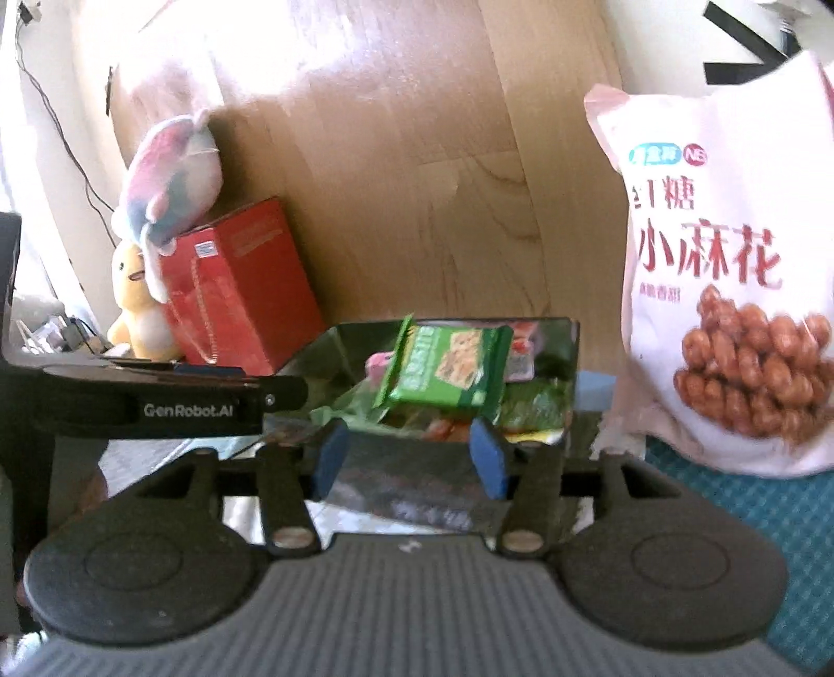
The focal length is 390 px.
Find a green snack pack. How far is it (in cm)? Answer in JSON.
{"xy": [447, 367], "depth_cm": 23.7}
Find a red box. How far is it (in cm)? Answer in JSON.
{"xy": [241, 306], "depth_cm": 37.0}
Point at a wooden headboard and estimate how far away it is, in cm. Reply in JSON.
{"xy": [436, 165], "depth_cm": 30.5}
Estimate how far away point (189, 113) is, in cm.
39.4
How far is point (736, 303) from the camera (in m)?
0.149
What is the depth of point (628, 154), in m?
0.193
